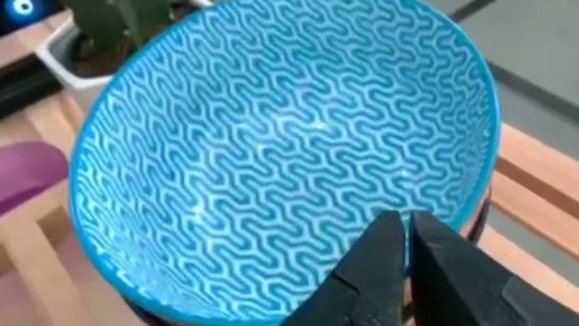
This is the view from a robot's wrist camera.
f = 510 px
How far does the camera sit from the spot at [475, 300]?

6.6cm

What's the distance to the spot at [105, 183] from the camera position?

15.9cm

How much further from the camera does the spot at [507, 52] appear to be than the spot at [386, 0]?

166.5cm

